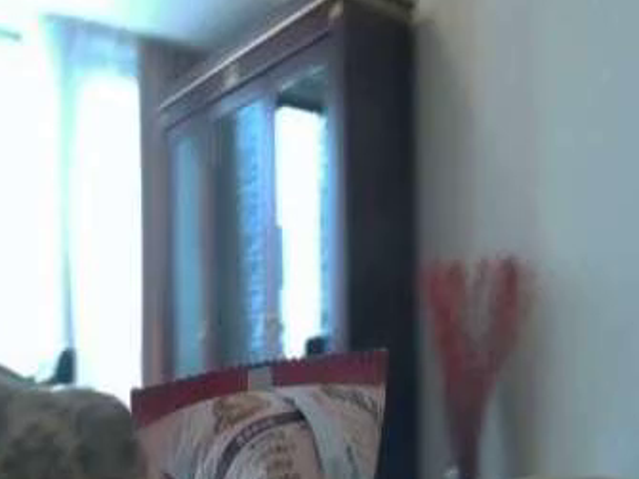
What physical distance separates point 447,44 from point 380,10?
28.4cm

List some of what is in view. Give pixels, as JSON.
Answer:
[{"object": "red wrapper", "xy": [277, 470]}]

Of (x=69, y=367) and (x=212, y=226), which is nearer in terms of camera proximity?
(x=69, y=367)

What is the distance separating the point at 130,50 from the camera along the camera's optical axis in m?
3.704

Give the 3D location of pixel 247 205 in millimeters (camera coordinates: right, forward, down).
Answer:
(-340, 2868, -117)

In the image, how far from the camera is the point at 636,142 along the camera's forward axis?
201.8 cm

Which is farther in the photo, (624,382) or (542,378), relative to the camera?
(542,378)

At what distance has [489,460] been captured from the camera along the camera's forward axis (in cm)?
230.3

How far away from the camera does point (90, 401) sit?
4.832 feet

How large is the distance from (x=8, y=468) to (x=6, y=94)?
8.127ft

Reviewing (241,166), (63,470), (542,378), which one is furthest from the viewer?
(241,166)

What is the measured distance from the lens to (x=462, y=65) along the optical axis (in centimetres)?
253.5

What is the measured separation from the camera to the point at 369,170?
2.472 meters

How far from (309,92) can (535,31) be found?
0.834 meters

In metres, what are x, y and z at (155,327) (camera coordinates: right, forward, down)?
(-0.952, 3.496, 0.377)

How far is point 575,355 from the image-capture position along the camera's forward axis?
2.101 meters

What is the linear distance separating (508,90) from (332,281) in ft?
2.669

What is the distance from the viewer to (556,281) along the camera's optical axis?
2.174 m
